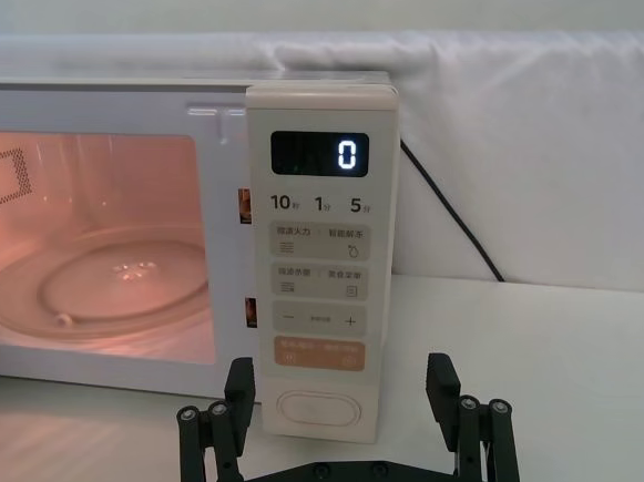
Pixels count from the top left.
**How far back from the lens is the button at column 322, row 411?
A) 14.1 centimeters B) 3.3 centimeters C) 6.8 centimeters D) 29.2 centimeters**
D) 29.2 centimeters

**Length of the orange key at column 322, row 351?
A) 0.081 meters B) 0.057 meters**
B) 0.057 meters

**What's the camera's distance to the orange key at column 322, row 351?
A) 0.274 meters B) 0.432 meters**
A) 0.274 meters

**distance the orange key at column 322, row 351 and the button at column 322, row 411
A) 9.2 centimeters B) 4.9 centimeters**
B) 4.9 centimeters

